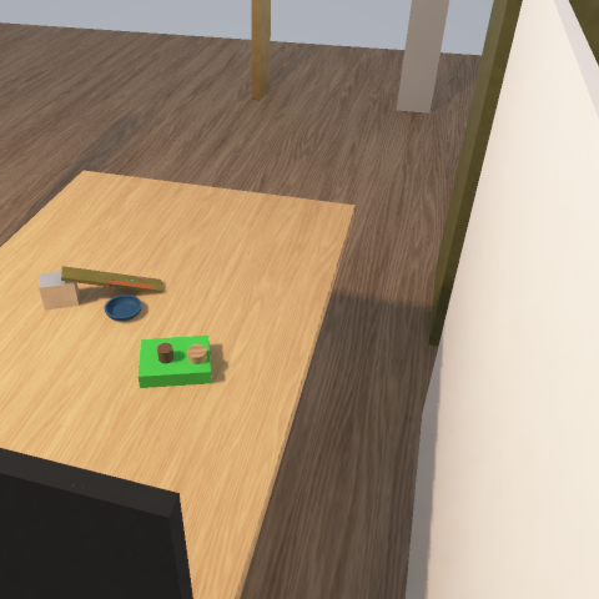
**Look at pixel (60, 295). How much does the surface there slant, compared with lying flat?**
approximately 90 degrees

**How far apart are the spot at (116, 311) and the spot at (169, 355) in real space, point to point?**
approximately 225 mm

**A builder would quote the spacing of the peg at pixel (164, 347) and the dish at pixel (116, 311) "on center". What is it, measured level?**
approximately 197 mm

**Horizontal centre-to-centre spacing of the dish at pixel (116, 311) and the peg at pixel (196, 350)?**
approximately 232 mm

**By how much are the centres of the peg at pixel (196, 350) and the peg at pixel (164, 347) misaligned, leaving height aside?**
approximately 56 mm

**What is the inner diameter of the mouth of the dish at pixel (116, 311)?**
approximately 67 mm

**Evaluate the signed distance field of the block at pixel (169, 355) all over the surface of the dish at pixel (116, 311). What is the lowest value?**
approximately 88 mm

